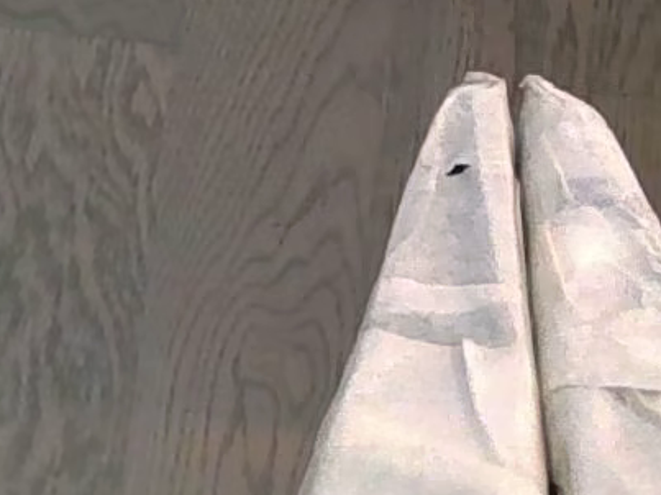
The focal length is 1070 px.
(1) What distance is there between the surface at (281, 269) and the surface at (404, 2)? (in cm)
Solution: 18.8 cm.
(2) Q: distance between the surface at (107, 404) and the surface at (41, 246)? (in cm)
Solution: 10.5 cm.
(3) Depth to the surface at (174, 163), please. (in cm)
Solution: 67.6 cm.
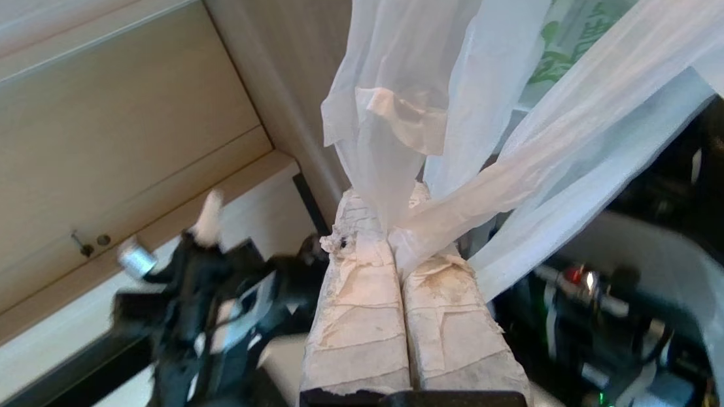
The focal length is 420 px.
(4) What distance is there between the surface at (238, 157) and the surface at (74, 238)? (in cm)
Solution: 87.1 cm.
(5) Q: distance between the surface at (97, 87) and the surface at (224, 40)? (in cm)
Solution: 60.9 cm.
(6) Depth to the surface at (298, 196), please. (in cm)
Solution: 235.4 cm.
